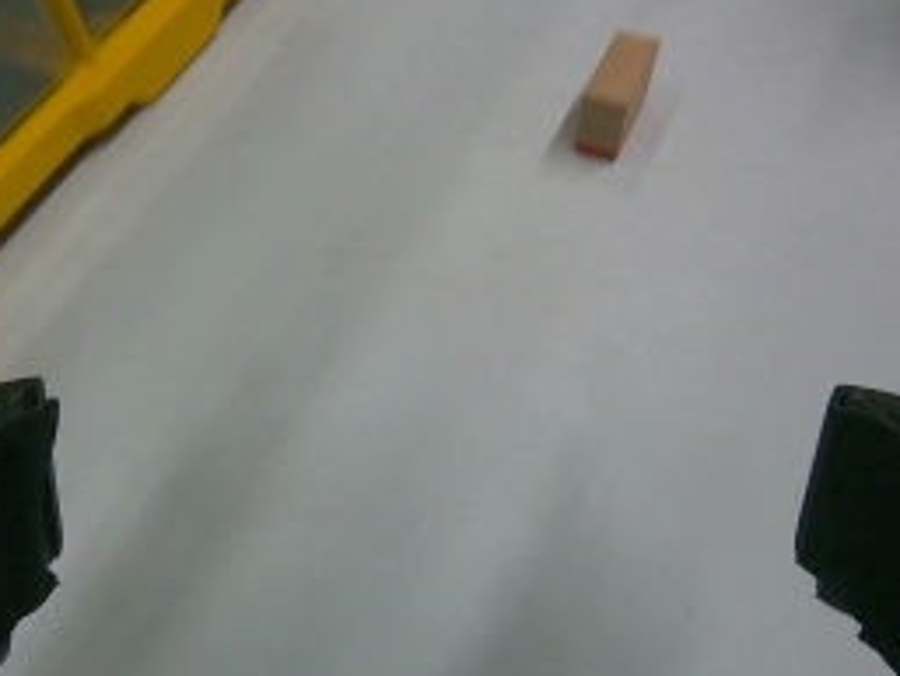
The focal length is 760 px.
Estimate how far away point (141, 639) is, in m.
0.190
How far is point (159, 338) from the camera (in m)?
0.238
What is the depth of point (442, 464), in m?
0.207
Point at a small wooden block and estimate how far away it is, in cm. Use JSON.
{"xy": [621, 75], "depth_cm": 24.4}
